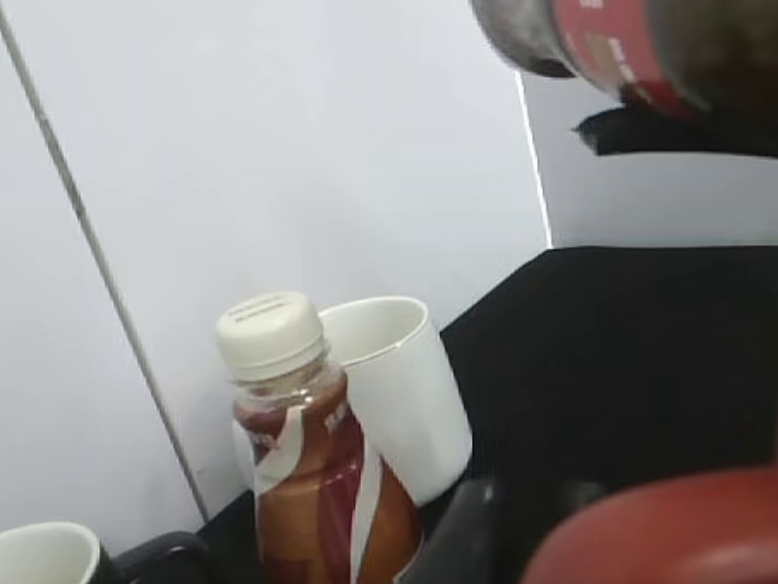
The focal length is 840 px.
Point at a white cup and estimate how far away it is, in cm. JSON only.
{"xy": [399, 387], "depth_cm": 40.0}
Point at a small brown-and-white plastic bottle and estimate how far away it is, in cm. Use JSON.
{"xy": [313, 502], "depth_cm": 26.8}
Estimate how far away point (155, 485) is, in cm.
42.2
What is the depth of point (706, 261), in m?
0.623
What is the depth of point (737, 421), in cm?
42.6
